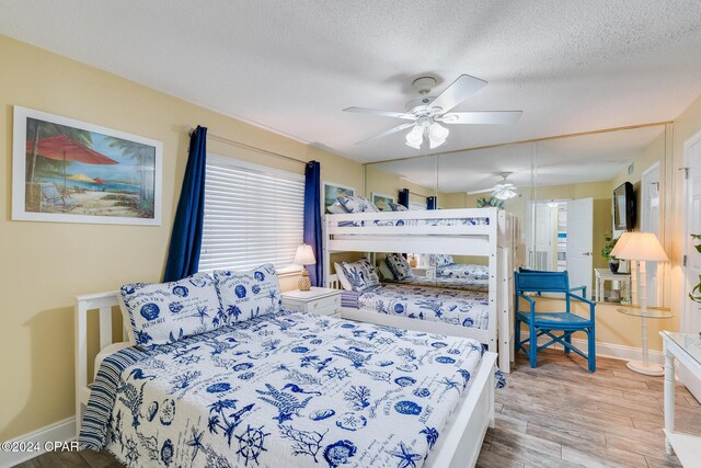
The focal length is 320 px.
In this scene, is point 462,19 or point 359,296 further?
point 359,296

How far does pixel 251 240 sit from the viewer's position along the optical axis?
10.7ft

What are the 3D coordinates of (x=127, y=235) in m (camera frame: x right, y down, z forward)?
(-1.67, 0.01, 2.36)

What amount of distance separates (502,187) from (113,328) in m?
4.18

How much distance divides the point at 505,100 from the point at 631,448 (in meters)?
2.55

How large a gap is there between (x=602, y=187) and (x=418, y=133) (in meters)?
2.55

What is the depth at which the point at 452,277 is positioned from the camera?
410 centimetres

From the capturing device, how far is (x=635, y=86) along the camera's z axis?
2.35 meters

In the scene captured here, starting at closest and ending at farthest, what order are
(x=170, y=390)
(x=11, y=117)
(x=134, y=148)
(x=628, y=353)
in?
(x=170, y=390) < (x=11, y=117) < (x=134, y=148) < (x=628, y=353)

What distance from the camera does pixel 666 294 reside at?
10.2 feet

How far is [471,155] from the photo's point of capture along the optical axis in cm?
406

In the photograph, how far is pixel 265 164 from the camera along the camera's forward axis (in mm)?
3400

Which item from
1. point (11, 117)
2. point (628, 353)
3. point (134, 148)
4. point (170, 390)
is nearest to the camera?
point (170, 390)

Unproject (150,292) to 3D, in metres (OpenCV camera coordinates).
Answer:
(-1.31, 0.38, 2.06)

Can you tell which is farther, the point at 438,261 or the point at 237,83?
the point at 438,261

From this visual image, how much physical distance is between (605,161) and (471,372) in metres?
3.12

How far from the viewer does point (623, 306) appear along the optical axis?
333 cm

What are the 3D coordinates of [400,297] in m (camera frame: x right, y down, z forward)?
(0.56, 0.72, 3.55)

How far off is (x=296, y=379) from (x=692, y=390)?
3.27 metres

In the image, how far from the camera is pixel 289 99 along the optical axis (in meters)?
2.65

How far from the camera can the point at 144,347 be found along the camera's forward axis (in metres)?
1.90

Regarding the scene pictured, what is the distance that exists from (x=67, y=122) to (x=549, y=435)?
3771mm
